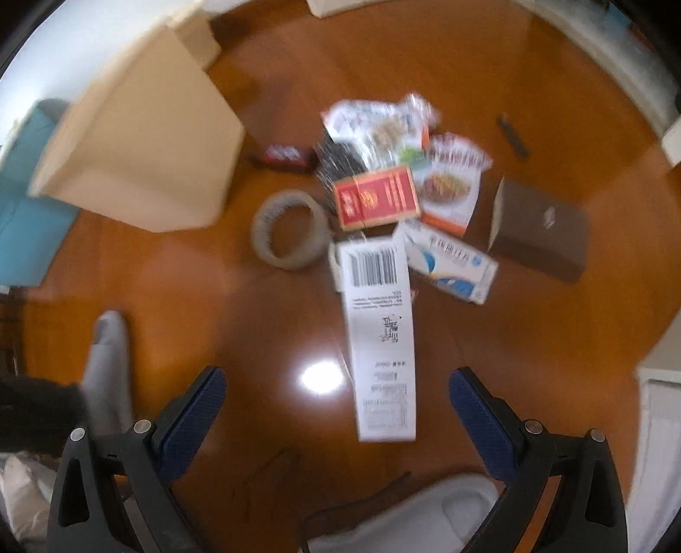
Along the camera's optical axis, how much farther is pixel (239, 124) than pixel (415, 105)? I need it in centimeters. Around 8.1 centimetres.
From where this photo was taken, how far away is pixel (155, 434)? I need it in centimeters. Around 5.7 centimetres.
Tell me the distance from the viewpoint to pixel (439, 404). I need it in centimeters. Around 25.6 centimetres.
Find the depth of pixel (146, 159). I need it in centimeters. Around 21.3 centimetres.
